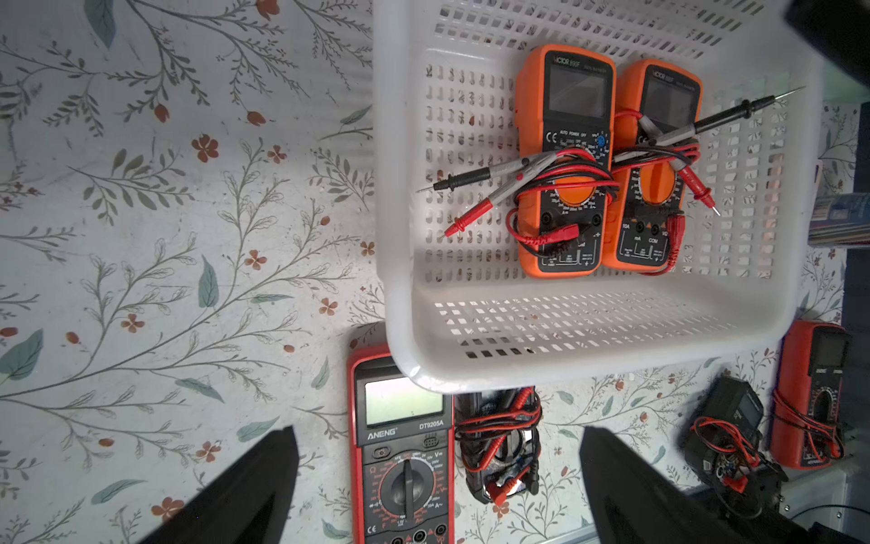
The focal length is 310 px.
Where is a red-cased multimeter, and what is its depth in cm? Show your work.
Pixel: (400, 418)
Endpoints: (351, 445), (453, 443)
Apparent span = √((453 - 351)² + (445 - 443)²) = 102 px
Actual span ≈ 8.4 cm
Depth = focal length × actual span / apparent span = 310 × 8.4 / 102 = 25.5 cm
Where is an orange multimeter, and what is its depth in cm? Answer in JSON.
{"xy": [566, 82], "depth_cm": 24.1}
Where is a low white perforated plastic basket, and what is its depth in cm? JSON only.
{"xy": [485, 327], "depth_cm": 22.6}
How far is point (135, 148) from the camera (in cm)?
20.3
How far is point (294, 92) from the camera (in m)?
0.228
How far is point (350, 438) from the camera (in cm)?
23.9
